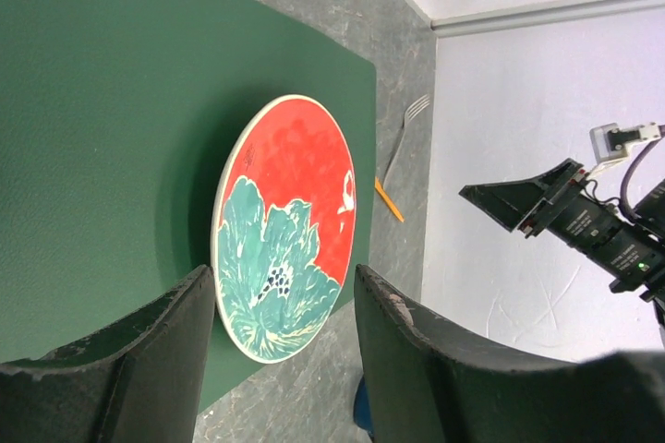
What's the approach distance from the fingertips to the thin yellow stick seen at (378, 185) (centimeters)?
30.9 cm
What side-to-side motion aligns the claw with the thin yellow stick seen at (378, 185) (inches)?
right by 5.0 in
